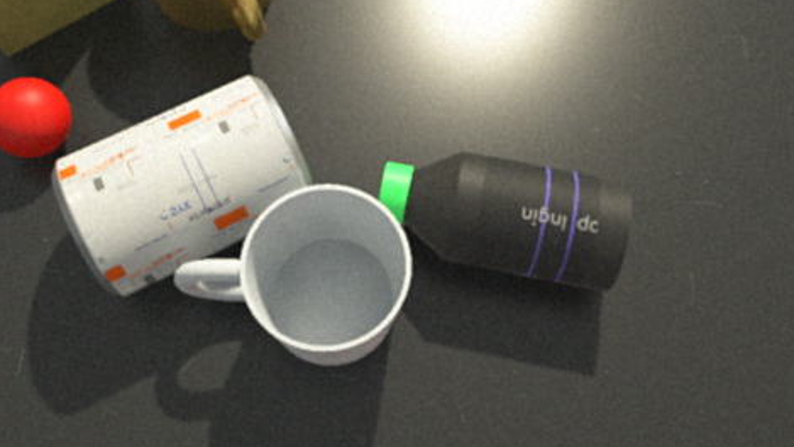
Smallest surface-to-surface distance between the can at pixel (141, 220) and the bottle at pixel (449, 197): 3.3 cm
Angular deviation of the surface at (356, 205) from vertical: 4 deg
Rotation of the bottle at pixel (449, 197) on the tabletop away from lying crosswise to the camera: 11 deg
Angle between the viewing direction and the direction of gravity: 18 deg
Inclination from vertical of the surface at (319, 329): 90 deg
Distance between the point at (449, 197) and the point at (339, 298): 8.3 cm
